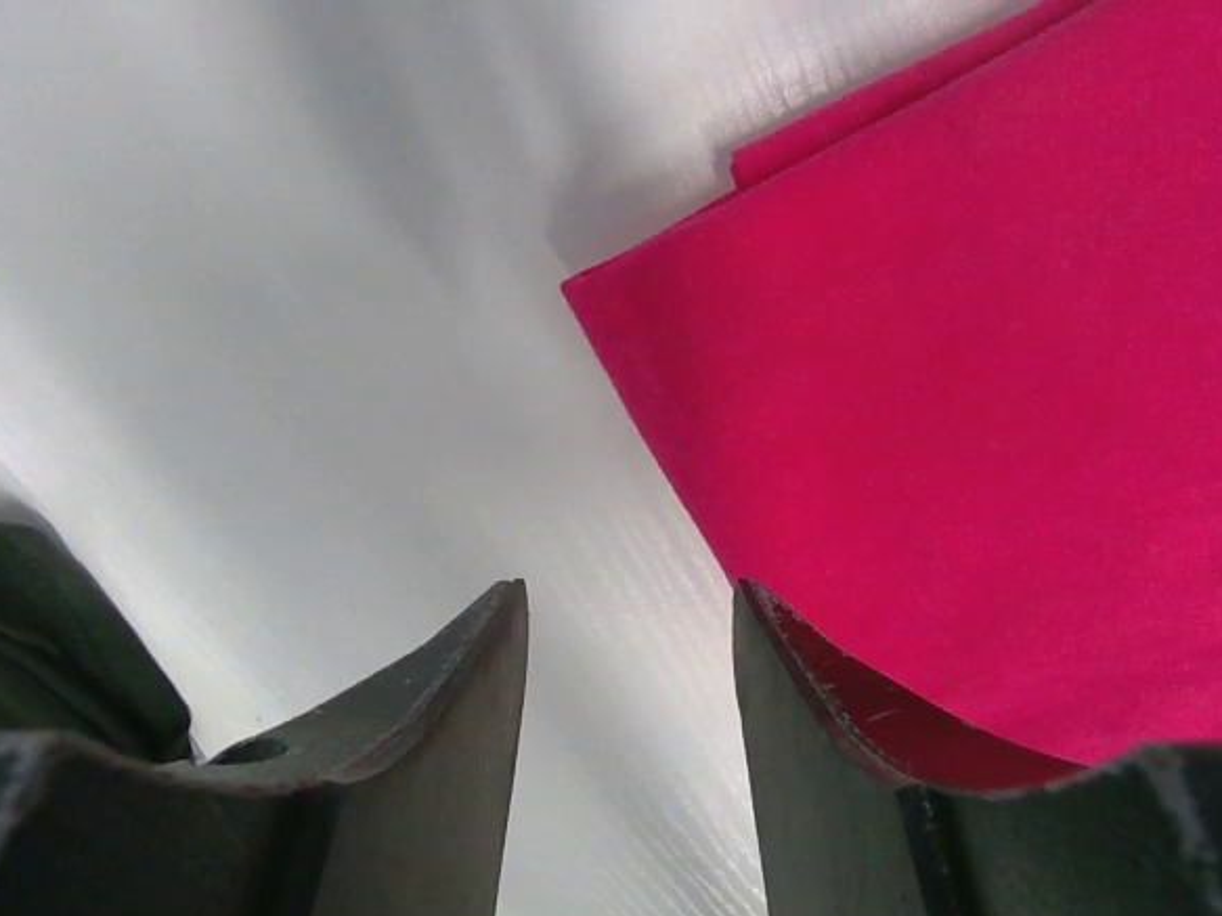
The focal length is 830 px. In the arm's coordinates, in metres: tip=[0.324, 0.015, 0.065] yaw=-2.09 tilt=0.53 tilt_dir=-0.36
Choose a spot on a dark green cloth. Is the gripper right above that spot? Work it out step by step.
Dark green cloth: at (49, 659)
Spot straight below the gripper: (638, 482)
Error right in the image: about -0.151 m
Error up in the image: about -0.048 m
Image right, in the arm's axes = (cos(yaw), sin(yaw)) = (cos(-2.09), sin(-2.09)) = (-0.496, -0.868)
Image up, in the arm's axes = (-sin(yaw), cos(yaw)) = (0.868, -0.496)
Move = error right * image right + error up * image up = -0.151 * (-0.496, -0.868) + (-0.048) * (0.868, -0.496) = (0.033, 0.155) m
Goal = tip + move = (0.324, 0.015) + (0.033, 0.155) = (0.357, 0.170) m
Length of the move = sqrt(0.033^2 + 0.155^2) = 0.158 m
Lined up (within 0.02 m)? 0.158 >= 0.02, so no
